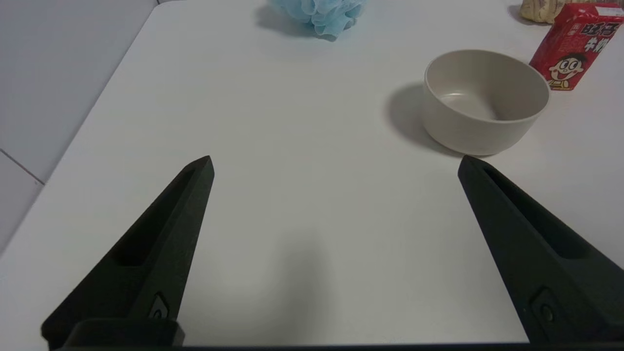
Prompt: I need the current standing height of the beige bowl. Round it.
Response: About 6 centimeters

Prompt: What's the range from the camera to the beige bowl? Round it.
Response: About 36 centimeters

